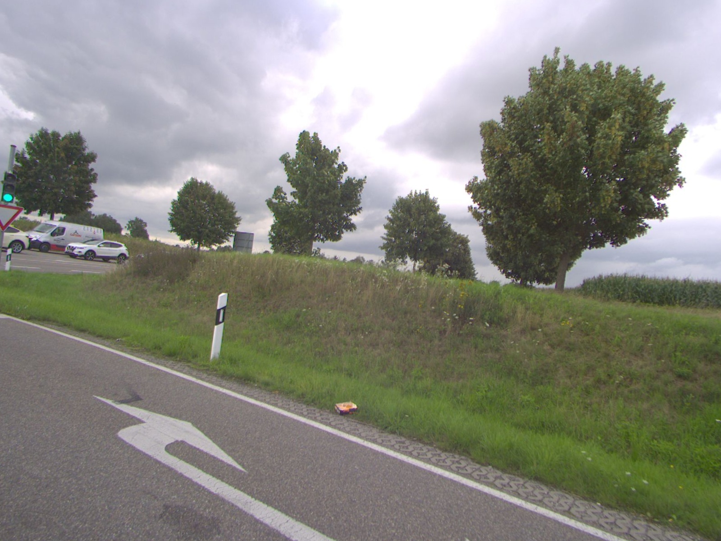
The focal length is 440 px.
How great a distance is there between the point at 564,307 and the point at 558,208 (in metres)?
8.24

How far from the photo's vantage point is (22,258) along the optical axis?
24.6 m

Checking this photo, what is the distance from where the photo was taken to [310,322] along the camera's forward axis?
378 inches

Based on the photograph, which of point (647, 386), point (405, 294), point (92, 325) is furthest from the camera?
point (405, 294)

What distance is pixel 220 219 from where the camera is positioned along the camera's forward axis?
60668 millimetres

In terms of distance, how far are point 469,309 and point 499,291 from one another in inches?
37.7

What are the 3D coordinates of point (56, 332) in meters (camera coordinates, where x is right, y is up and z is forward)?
(-5.12, -1.02, 7.67)

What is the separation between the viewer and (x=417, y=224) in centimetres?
4147

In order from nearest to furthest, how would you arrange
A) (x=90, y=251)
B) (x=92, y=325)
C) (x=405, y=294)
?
(x=92, y=325) < (x=405, y=294) < (x=90, y=251)

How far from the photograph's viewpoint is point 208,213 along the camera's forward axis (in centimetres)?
6009

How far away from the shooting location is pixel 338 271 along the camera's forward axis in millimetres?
11777

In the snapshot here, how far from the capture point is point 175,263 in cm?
1402

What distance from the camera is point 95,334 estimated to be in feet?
26.0

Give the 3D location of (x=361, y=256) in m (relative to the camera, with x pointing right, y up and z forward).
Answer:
(0.04, 0.33, 11.14)

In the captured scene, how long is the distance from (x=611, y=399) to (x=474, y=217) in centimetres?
1369

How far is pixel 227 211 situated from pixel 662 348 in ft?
195

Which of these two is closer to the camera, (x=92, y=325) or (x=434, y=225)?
(x=92, y=325)

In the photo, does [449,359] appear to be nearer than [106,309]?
Yes

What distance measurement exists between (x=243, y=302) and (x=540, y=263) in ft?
93.7

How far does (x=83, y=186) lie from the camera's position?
45.4m

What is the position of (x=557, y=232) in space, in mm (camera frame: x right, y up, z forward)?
(8705, 1587, 19356)

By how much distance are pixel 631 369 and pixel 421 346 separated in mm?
3317

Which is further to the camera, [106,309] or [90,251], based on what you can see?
[90,251]
